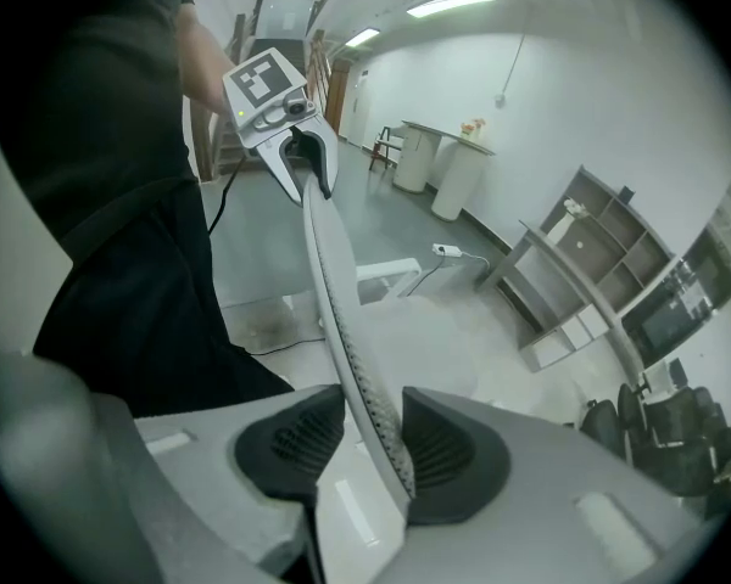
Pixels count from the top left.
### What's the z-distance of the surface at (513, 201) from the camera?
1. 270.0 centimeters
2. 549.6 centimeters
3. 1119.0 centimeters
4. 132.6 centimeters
4

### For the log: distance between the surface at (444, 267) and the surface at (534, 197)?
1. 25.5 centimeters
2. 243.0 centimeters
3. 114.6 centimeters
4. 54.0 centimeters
3

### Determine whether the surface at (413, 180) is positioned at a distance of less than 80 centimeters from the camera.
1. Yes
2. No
2

